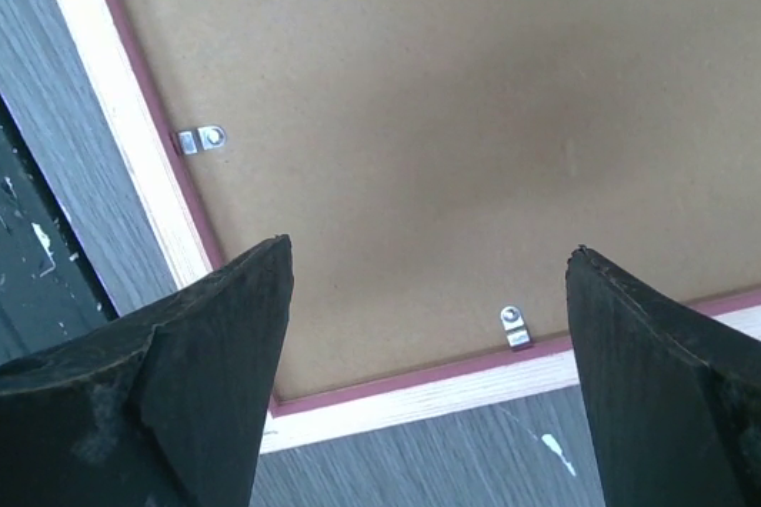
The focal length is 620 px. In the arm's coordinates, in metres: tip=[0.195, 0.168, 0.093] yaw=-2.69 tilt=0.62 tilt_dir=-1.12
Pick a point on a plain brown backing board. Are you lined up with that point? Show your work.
Plain brown backing board: at (661, 52)
Going straight down, the gripper lands at: (428, 176)
Error right in the image ≈ 0.082 m
Error up in the image ≈ 0.046 m
Image right, in the arm's axes = (cos(yaw), sin(yaw)) = (cos(-2.69), sin(-2.69)) = (-0.900, -0.436)
Image up, in the arm's axes = (-sin(yaw), cos(yaw)) = (0.436, -0.900)
Move = error right × image right + error up × image up = 0.082 × (-0.900, -0.436) + 0.046 × (0.436, -0.900) = (-0.054, -0.077) m
New position = tip + move = (0.195, 0.168) + (-0.054, -0.077) = (0.141, 0.091) m
Distance to move = √((-0.054)² + (-0.077)²) = 0.094 m
Lined up (within 0.02 m)? 0.094 ≥ 0.02, so no
